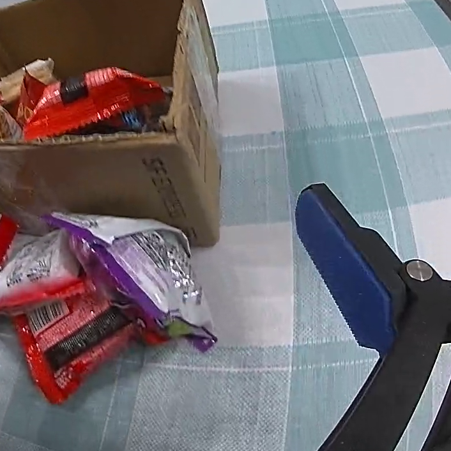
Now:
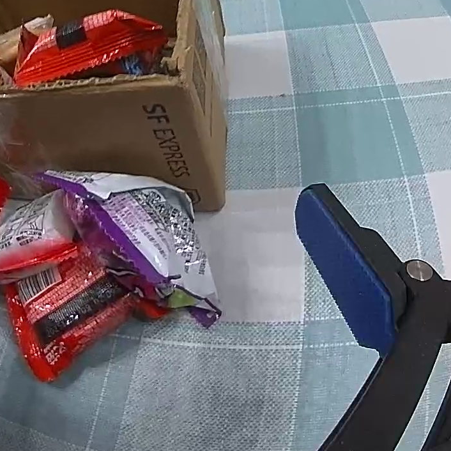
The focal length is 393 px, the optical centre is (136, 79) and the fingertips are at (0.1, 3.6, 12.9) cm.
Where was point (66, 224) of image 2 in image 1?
[72, 262]
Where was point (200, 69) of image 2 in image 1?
[194, 121]
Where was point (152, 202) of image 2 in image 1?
[152, 244]
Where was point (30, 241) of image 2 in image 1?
[39, 278]
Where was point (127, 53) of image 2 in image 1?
[126, 108]
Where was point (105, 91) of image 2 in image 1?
[108, 147]
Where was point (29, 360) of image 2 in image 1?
[40, 384]
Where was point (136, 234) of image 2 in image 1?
[138, 274]
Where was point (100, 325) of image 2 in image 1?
[106, 352]
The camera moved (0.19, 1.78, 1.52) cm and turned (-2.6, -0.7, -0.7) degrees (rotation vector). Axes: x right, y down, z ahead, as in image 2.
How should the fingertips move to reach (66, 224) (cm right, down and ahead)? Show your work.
Match in image 1: (72, 262)
Lens distortion: too large to triangulate
Depth by eye ~ 19.3 cm
Right of the camera ~ -3.7 cm
Down from the camera ~ 7.6 cm
Offset = (right, down, depth) - fingertips = (-3.7, 7.6, 19.3) - (0.1, 3.6, 12.9) = (-3.8, 4.0, 6.4) cm
If I closed now, would that point be between the fingertips? no
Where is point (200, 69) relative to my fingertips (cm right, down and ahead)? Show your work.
Match in image 1: (194, 121)
Lens distortion: small
Corrected for the turn = (194, 121) rotated by (2.6, 0.7, 0.7) degrees = (198, 104)
Disparity in y = 104 - 69 = 35 px
Pixels from centre = 104 - 79 = 25 px
Depth = (focal length * move down - pixels from centre * move ahead) / disparity = (393 * 1.78 - 25 * 1.52) / 35 = (699.54 - 38) / 35 = 661.54 / 35 = 18.9 cm
Right of the camera = (x - centre x) * depth / focal length = (200 - 136) * 18.9 / 393 = 3.1 cm
Down from the camera = (y - centre y) * depth / focal length = (69 - 79) * 18.9 / 393 = -0.5 cm
Offset = (right, down, depth) - fingertips = (3.1, -0.5, 18.9) - (0.1, 3.6, 12.9) = (3.0, -4.1, 6.0) cm
If I closed now, would that point be between the fingertips? no
